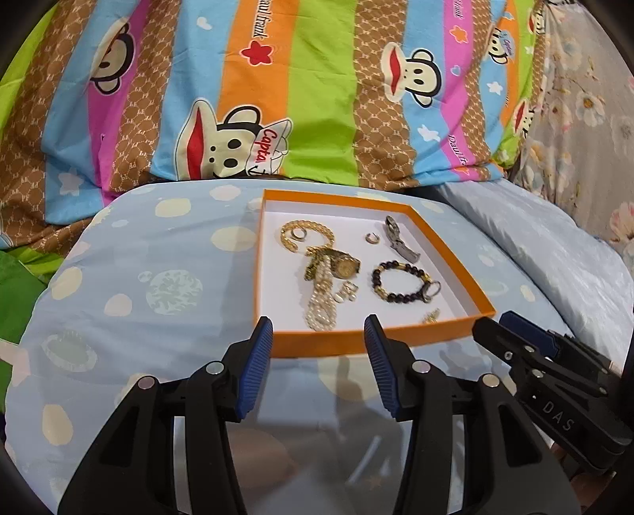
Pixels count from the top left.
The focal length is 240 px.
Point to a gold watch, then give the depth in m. [344, 266], 0.224 metres
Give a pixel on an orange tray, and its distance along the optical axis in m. [348, 342], 0.151 metres
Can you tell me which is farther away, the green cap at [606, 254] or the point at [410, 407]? Green cap not visible
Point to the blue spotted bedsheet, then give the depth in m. [167, 285], 0.181 metres
